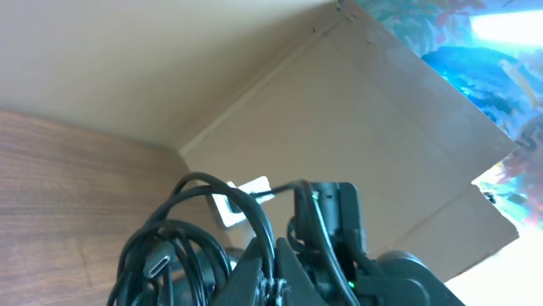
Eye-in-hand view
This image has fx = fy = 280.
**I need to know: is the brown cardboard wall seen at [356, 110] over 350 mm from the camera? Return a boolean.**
true

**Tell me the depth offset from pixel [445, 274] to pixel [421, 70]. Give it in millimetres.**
100 mm

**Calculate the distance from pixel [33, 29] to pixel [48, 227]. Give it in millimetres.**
332 mm

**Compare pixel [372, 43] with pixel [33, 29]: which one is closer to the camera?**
pixel [33, 29]

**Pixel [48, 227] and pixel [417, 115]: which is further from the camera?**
pixel [417, 115]

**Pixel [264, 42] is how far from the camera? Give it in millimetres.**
827 mm

